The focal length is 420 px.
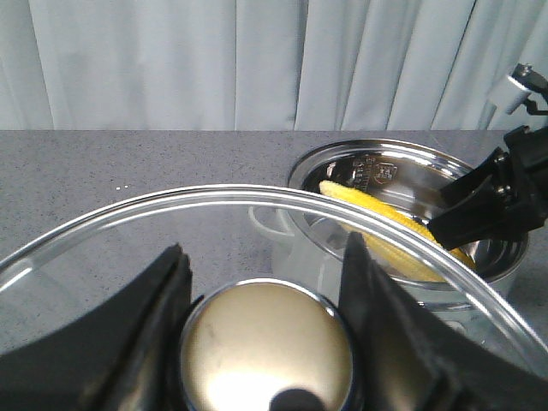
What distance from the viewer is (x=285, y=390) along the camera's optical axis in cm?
8.8

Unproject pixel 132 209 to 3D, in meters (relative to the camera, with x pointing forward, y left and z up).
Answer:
(0.179, 0.061, -0.010)

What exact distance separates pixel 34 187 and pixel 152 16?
314 mm

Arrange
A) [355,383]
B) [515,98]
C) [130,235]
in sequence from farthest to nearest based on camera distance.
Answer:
[130,235], [515,98], [355,383]

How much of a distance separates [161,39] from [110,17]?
0.081 metres

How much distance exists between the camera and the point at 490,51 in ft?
2.559

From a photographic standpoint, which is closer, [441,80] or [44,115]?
[44,115]

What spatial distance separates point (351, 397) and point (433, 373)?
0.089 ft

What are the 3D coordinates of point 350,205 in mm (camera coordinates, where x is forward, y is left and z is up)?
(193, -35, -9)

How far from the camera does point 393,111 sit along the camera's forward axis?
2.723ft

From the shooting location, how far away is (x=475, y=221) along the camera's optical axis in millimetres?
346

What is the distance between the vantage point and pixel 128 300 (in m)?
0.087

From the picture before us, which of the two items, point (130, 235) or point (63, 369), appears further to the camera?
point (130, 235)

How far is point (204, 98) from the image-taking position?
758 mm

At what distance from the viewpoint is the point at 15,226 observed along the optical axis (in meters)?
0.545

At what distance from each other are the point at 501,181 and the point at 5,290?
1.083 ft

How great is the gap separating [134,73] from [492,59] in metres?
0.652

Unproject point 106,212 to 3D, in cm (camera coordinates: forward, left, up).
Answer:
(17.4, 6.9, -1.1)

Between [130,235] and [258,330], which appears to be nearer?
[258,330]

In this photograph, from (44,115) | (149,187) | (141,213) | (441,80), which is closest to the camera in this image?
(141,213)

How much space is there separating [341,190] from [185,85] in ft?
1.372

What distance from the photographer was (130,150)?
71.9 cm

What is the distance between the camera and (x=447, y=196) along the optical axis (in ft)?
1.398
